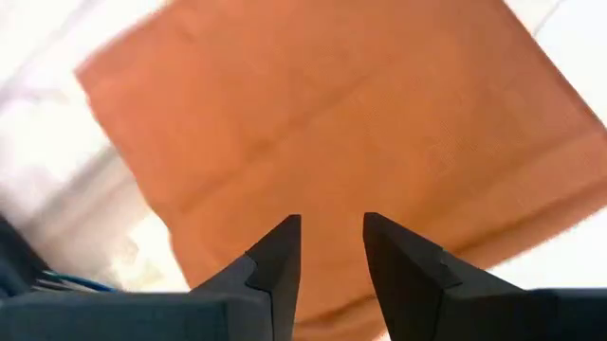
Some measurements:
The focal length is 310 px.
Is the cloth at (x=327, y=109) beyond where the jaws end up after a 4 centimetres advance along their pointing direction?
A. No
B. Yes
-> B
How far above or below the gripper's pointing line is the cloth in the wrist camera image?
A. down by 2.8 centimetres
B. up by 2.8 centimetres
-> B
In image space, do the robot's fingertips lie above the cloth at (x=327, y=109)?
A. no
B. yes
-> A
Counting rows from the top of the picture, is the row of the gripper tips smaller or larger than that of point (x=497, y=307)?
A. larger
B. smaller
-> B
